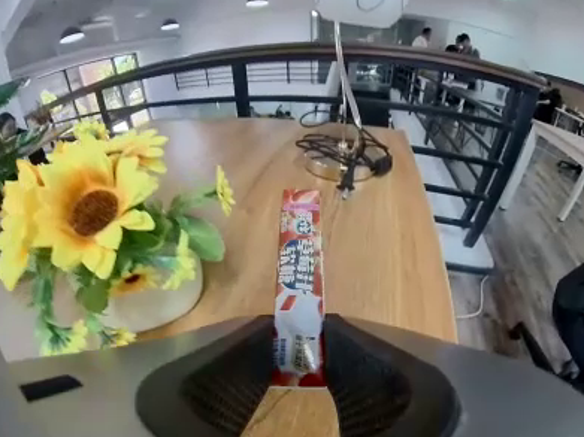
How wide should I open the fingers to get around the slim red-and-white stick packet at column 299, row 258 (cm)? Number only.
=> 2.4
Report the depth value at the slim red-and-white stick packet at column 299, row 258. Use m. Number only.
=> 0.123
